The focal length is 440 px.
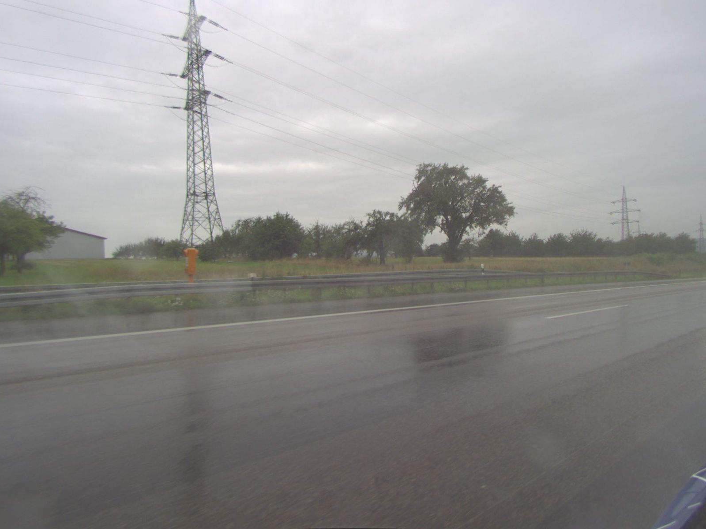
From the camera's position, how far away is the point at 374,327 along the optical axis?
9485 millimetres

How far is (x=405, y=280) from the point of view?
19530 mm

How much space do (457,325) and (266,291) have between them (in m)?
7.76

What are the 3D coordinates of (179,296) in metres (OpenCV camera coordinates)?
(-6.18, 1.08, 15.66)

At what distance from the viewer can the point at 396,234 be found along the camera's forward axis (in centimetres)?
4084

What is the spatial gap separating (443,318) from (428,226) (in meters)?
47.5

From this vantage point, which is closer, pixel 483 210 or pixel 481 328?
pixel 481 328

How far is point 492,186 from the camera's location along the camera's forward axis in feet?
195

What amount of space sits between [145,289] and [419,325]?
8130 millimetres

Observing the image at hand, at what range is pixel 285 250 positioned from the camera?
66.7 metres

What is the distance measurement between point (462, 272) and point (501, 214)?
31.9 m

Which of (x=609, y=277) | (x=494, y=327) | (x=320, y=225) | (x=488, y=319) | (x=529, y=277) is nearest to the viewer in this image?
(x=494, y=327)

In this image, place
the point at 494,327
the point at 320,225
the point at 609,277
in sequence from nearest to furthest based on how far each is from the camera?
1. the point at 494,327
2. the point at 609,277
3. the point at 320,225

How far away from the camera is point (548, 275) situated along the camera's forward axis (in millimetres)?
27669

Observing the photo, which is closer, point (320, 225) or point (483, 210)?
point (483, 210)

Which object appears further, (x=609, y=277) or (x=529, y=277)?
(x=609, y=277)

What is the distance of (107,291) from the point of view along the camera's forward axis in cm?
1209

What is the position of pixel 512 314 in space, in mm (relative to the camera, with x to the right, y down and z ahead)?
(4248, 1289, 11615)

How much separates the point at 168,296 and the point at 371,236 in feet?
108

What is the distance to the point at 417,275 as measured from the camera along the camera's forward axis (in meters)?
20.0

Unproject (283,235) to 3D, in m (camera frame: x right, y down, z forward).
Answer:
(-9.82, -4.01, 62.39)

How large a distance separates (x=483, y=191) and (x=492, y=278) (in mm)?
39189

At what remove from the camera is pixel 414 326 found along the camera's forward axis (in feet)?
31.5
